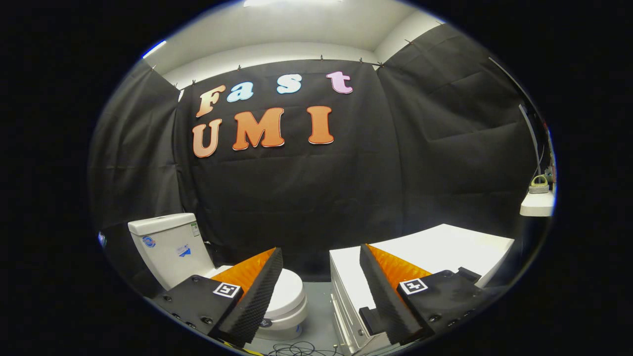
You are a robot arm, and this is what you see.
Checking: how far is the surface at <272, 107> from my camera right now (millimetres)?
about 1179 mm
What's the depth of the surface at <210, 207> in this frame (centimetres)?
about 117.0 cm
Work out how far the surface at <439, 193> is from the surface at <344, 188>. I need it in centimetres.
about 75.3 cm
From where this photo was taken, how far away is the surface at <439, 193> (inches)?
about 37.1 in
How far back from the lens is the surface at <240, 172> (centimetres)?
about 117.0 cm
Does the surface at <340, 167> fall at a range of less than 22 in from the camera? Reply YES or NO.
NO
